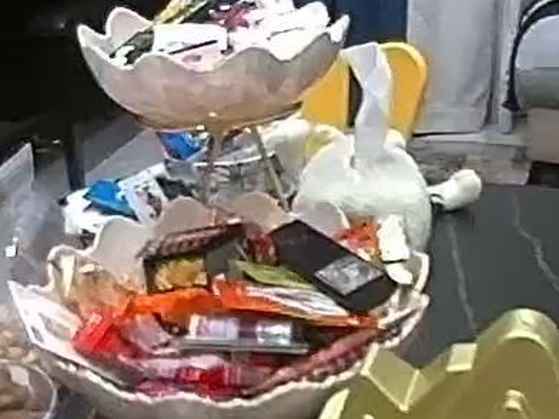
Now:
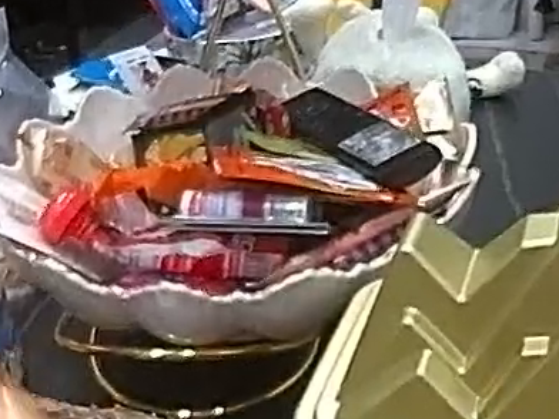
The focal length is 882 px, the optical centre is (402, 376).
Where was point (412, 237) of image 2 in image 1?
[370, 360]
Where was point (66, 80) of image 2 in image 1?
[78, 200]
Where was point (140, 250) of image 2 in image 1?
[157, 362]
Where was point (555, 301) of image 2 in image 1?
[471, 410]
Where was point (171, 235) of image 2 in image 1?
[182, 351]
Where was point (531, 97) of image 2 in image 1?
[488, 208]
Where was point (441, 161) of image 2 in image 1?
[398, 287]
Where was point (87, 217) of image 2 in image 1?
[113, 335]
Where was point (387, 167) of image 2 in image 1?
[353, 296]
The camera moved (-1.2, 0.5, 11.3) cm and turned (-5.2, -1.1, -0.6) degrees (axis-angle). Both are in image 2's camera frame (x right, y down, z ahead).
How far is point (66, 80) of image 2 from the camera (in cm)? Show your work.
Match in image 1: (78, 200)
Lens distortion: too large to triangulate
Depth ≈ 68.2 cm
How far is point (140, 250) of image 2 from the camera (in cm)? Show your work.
Match in image 1: (157, 362)
Lens distortion: too large to triangulate
Depth ≈ 42.1 cm
